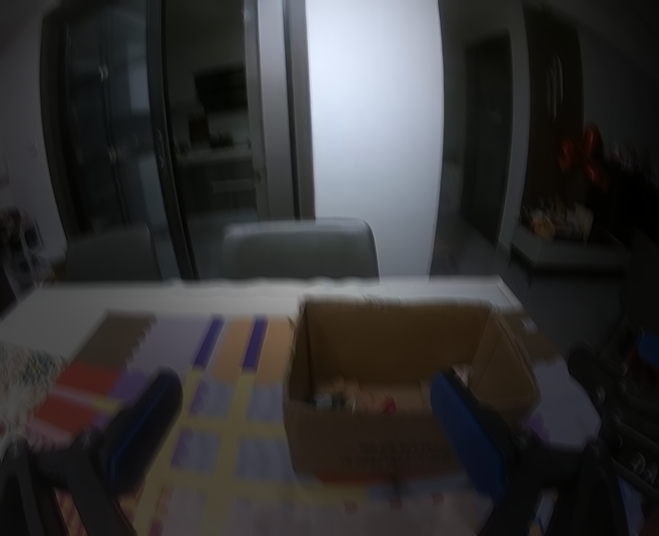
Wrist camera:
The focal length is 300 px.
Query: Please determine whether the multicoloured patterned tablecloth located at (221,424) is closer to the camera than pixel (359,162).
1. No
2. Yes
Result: 2
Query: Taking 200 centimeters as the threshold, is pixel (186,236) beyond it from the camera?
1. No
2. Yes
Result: 1
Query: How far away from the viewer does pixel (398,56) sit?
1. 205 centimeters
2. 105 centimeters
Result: 2
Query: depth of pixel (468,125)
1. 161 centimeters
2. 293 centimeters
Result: 2
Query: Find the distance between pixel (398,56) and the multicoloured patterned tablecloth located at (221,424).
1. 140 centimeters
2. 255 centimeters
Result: 1
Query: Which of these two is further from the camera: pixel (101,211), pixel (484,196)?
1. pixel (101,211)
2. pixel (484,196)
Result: 2
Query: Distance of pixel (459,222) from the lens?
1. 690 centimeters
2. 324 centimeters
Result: 2
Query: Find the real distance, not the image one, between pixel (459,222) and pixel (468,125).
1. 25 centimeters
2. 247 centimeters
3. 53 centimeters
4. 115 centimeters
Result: 4
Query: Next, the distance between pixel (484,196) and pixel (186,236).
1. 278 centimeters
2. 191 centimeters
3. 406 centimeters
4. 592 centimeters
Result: 1
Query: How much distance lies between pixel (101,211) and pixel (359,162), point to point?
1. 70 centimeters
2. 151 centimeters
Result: 2
